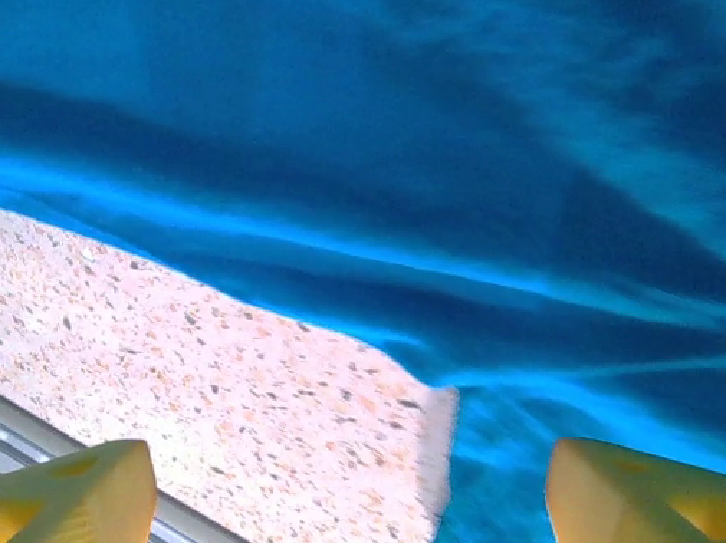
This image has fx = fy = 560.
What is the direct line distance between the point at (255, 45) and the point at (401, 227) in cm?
4.8 centimetres.
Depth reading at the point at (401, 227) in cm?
11.9 centimetres.
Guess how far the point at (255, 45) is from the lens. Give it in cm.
11.2 centimetres.
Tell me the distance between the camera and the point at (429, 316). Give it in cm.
12.6 centimetres.
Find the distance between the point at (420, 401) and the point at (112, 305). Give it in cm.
10.2 centimetres.
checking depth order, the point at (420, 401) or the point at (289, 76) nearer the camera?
The point at (289, 76).
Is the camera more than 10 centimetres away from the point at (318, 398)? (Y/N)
Y.
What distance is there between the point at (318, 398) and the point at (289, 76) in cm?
8.8 centimetres.
